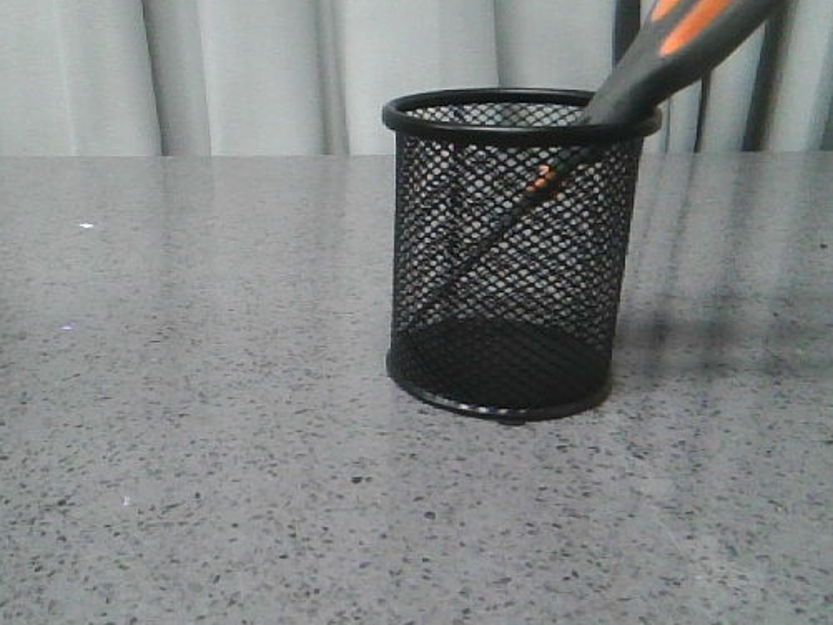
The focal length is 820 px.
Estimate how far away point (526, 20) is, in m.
0.68
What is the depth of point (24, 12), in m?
0.67
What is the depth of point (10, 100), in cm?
69.5
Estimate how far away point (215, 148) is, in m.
0.68
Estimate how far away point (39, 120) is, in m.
0.70
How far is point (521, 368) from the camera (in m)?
0.26
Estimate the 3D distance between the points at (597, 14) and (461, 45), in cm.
12.3
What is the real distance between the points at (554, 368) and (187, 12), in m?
0.53
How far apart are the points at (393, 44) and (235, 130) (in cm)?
14.2
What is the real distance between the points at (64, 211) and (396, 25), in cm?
33.1
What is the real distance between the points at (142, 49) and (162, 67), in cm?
4.6
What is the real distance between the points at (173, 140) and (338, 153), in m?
0.14
